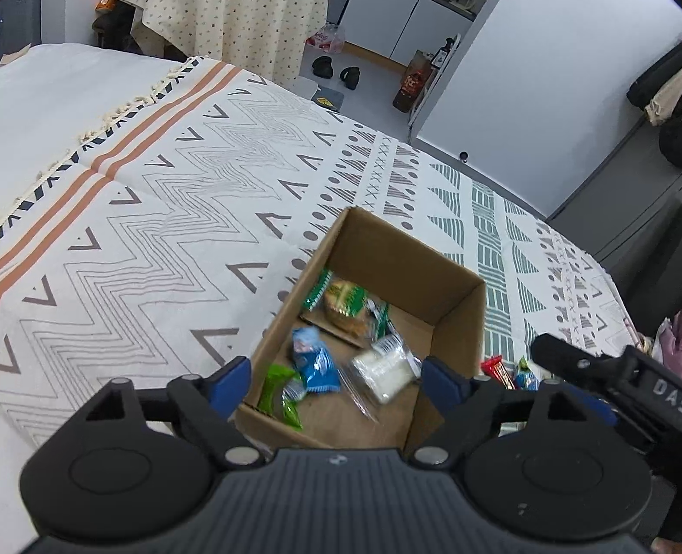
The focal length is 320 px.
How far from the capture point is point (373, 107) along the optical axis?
167.6 centimetres

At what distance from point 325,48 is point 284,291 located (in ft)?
7.884

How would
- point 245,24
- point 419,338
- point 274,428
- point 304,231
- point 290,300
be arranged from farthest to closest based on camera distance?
point 245,24 → point 304,231 → point 419,338 → point 290,300 → point 274,428

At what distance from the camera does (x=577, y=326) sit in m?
0.490

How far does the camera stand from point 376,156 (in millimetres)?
552

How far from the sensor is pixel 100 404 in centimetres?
6.9

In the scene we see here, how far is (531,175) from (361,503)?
1824 mm

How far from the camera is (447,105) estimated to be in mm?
1317

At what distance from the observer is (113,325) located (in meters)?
0.243

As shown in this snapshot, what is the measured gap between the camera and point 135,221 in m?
0.319

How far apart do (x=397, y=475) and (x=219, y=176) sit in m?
0.428

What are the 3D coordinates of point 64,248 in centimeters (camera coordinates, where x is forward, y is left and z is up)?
(26.2, 31.0, 3.4)

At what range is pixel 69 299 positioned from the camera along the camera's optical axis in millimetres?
236

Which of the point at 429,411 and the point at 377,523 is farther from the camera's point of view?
the point at 429,411

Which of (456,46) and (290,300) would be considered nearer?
(290,300)

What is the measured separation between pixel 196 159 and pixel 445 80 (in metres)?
1.334

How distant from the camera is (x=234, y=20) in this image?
1.779 ft

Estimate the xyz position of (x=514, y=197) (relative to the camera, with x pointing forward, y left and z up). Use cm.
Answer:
(156.2, -95.8, 44.3)

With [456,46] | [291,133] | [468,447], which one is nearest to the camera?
[468,447]

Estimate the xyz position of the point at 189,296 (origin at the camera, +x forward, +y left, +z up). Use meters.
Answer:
(0.290, 0.148, -0.019)

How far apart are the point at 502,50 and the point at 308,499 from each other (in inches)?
62.20

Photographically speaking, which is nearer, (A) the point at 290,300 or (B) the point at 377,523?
(B) the point at 377,523

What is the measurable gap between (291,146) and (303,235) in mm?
200
